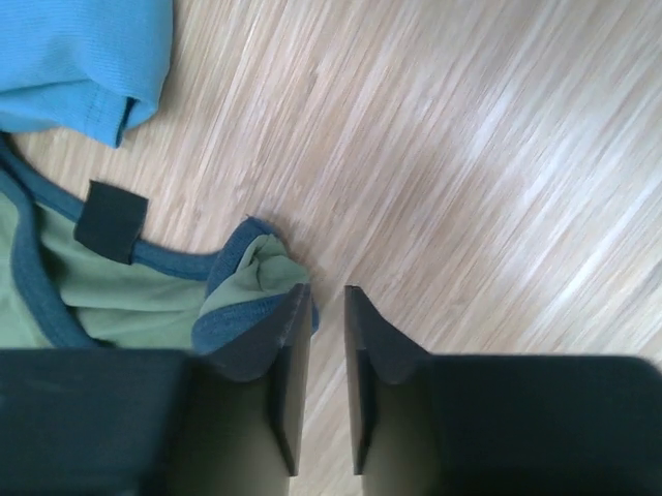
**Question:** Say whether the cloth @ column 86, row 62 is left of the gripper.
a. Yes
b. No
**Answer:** a

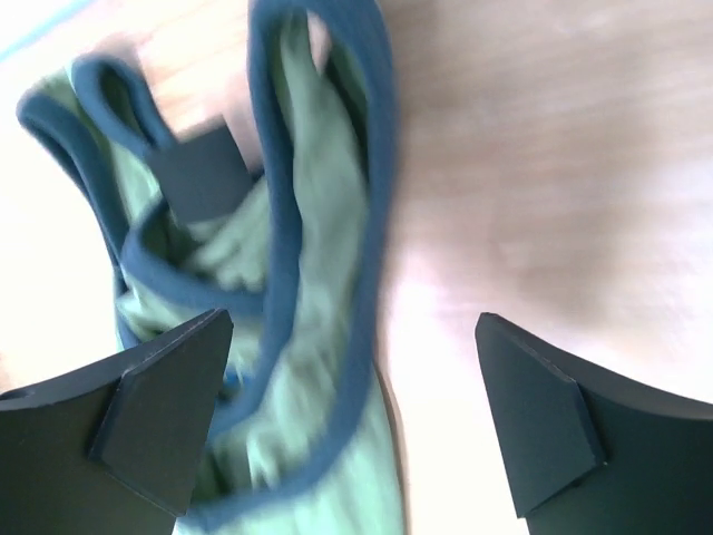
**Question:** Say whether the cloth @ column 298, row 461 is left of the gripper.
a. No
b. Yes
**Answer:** b

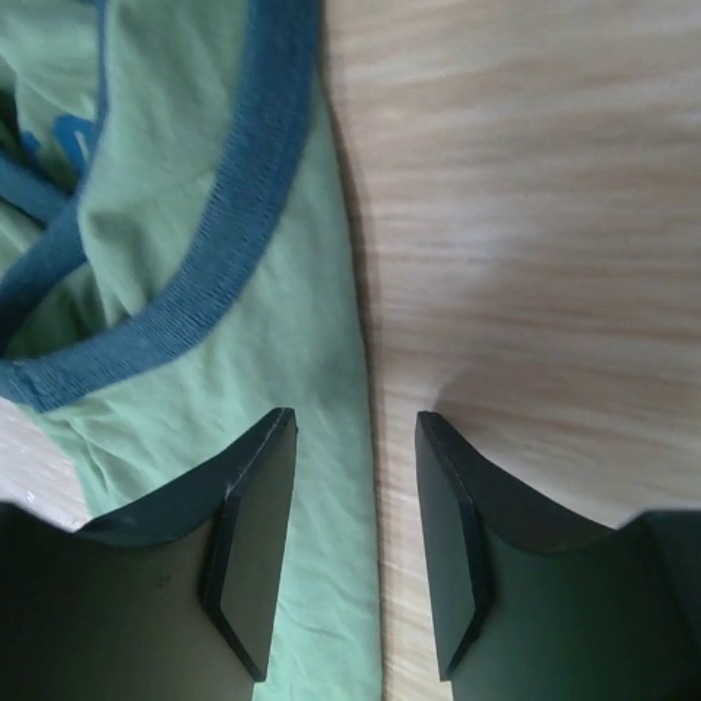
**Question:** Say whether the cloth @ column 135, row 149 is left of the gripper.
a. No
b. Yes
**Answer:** b

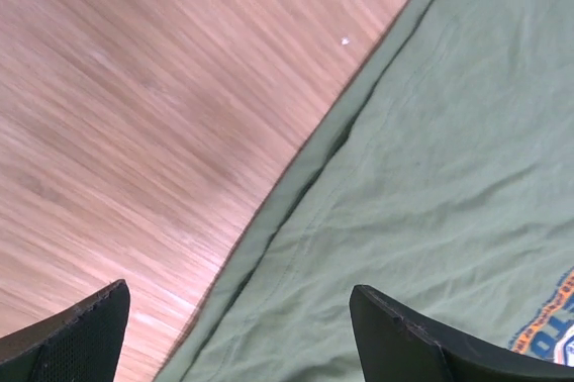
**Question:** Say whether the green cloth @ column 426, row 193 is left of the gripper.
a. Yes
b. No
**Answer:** b

